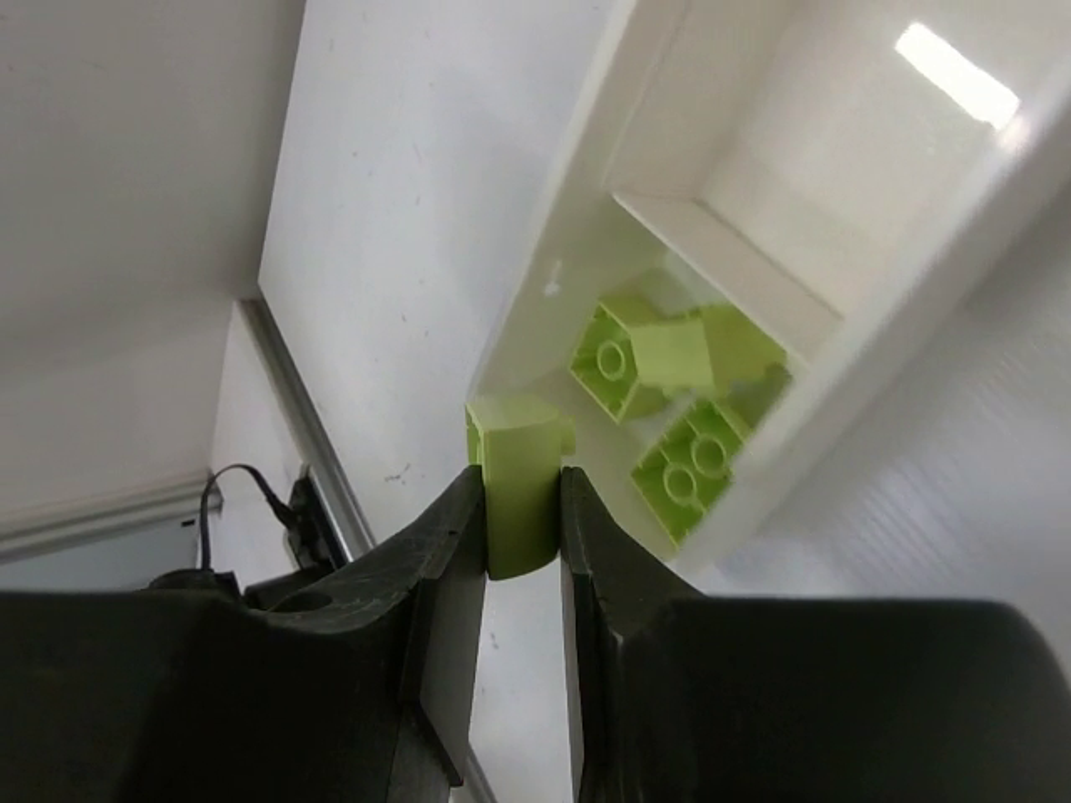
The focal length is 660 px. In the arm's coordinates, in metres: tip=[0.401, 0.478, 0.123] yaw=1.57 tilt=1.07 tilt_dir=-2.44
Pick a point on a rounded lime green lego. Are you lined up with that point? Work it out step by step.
Rounded lime green lego: pixel (519, 435)
Where the gripper would land if lowered straight down: (730, 436)
Offset right in the image ≈ 0.009 m, after correcting for the viewing angle (in raw pixels, the point is left of the landing spot)
Offset up in the image ≈ 0.013 m
Image right, in the arm's axes = (cos(yaw), sin(yaw)) = (cos(1.57), sin(1.57)) = (0.001, 1.000)
Image up, in the arm's axes = (-sin(yaw), cos(yaw)) = (-1.000, 0.001)
Move = offset right * image right + offset up * image up = 0.009 * (0.001, 1.000) + 0.013 * (-1.000, 0.001) = (-0.013, 0.009) m
Target = tip + move = (0.401, 0.478) + (-0.013, 0.009) = (0.388, 0.487) m
Distance to move = sqrt((-0.013)^2 + 0.009^2) = 0.016 m
Lined up (within 0.02 m)? 0.016 < 0.02, so yes
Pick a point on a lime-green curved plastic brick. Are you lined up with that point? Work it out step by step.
Lime-green curved plastic brick: pixel (604, 363)
Where the gripper would land if lowered straight down: (730, 436)
Offset right in the image ≈ -0.050 m
Offset up in the image ≈ 0.019 m
Image right, in the arm's axes = (cos(yaw), sin(yaw)) = (cos(1.57), sin(1.57)) = (0.001, 1.000)
Image up, in the arm's axes = (-sin(yaw), cos(yaw)) = (-1.000, 0.001)
Move = offset right * image right + offset up * image up = -0.050 * (0.001, 1.000) + 0.019 * (-1.000, 0.001) = (-0.019, -0.050) m
Target = tip + move = (0.401, 0.478) + (-0.019, -0.050) = (0.382, 0.428) m
Distance to move = sqrt((-0.019)^2 + (-0.050)^2) = 0.053 m
Lined up (within 0.02 m)? 0.053 >= 0.02, so no
